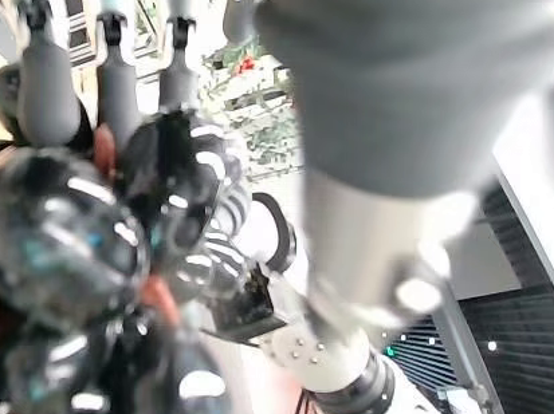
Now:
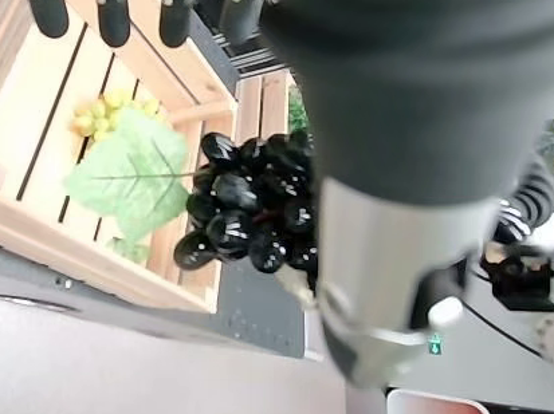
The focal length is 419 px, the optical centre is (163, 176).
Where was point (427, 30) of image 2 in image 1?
on the gripper
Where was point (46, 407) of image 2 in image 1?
out of view
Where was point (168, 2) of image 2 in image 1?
moved
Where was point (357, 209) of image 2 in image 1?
on the gripper
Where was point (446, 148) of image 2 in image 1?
on the gripper
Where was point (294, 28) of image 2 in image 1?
on the gripper
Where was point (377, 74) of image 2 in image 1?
on the gripper
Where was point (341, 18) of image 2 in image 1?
on the gripper
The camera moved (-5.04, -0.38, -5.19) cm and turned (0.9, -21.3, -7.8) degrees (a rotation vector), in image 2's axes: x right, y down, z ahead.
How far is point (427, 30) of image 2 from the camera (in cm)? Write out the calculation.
Same point in image 1: it moves with the camera, so can't triangulate
Depth by eye ≈ 5.3 cm
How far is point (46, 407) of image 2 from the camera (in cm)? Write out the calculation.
Same point in image 1: out of view, so can't triangulate
Depth by eye ≈ 103.3 cm
